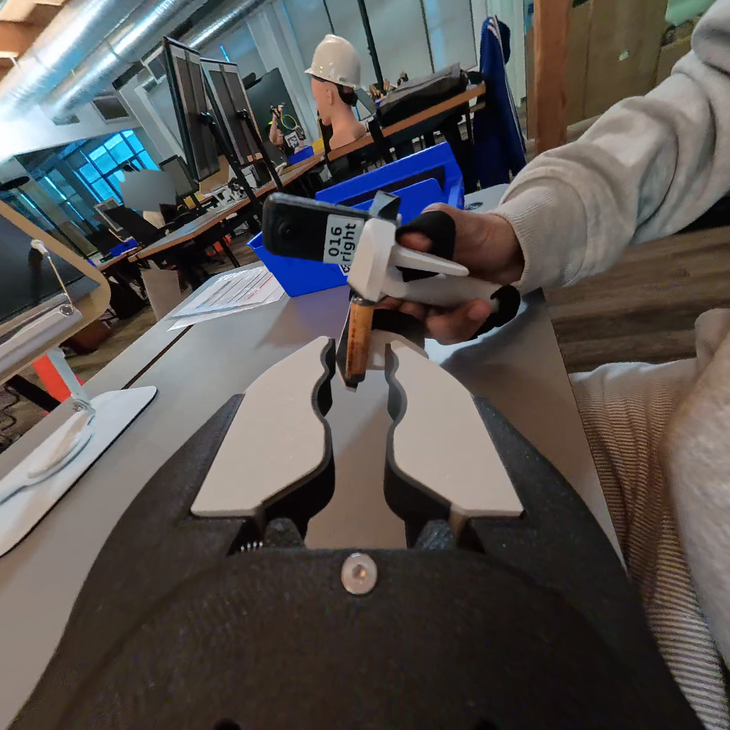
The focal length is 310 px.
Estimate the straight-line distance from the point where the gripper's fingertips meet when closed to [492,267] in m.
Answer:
0.152

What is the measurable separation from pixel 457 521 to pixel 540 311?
263 mm

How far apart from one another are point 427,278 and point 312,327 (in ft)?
0.751

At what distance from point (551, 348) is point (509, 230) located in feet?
0.312

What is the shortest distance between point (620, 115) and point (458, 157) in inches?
69.57

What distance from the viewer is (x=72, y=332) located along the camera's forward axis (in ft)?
1.134

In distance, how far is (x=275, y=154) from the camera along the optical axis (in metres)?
3.522

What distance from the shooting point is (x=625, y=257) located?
1400mm

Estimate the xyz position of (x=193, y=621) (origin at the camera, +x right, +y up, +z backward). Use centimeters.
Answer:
(-2.5, -3.7, -4.5)

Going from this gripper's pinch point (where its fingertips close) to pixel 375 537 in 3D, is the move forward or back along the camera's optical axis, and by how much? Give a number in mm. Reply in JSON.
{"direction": "forward", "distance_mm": 36}

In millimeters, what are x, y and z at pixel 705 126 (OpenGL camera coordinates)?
(236, 165, -212)

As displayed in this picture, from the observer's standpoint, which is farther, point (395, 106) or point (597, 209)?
point (395, 106)

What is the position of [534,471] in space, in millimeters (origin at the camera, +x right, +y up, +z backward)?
(39, -25, -71)

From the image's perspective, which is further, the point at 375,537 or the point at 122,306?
the point at 122,306

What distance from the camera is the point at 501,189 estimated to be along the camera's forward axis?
0.532 m

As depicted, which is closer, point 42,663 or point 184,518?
point 184,518

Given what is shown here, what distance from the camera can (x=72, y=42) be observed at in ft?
12.819

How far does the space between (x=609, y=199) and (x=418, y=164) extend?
35.0 cm

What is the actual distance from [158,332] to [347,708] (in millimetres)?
756

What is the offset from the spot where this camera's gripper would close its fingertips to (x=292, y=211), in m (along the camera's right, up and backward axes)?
(-0.053, 0.106, -0.087)

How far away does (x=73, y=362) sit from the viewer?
356.7 cm

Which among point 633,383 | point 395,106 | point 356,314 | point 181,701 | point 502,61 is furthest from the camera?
point 502,61

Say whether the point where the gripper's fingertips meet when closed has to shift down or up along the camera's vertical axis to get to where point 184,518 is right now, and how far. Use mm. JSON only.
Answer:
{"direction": "down", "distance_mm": 40}

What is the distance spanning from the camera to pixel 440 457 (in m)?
0.074

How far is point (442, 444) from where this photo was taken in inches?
3.05

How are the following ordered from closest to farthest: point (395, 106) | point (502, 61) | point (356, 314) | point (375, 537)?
point (356, 314) → point (375, 537) → point (395, 106) → point (502, 61)

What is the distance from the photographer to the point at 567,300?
132.3 centimetres
